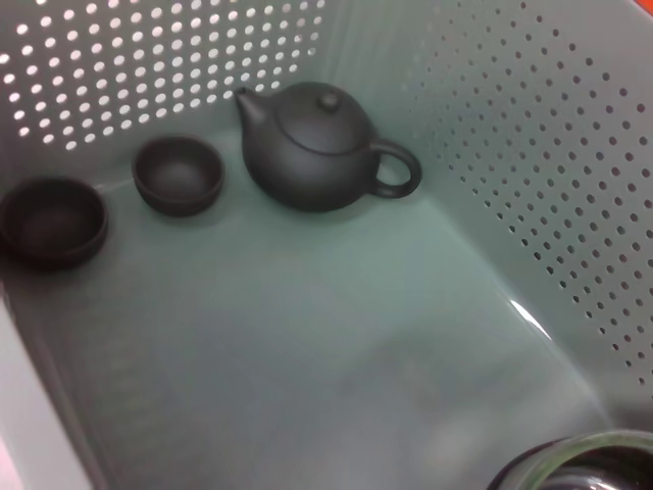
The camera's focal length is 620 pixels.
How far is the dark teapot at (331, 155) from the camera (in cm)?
33.7
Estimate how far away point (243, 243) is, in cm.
33.4
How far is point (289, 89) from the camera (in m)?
0.34
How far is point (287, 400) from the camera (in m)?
0.29
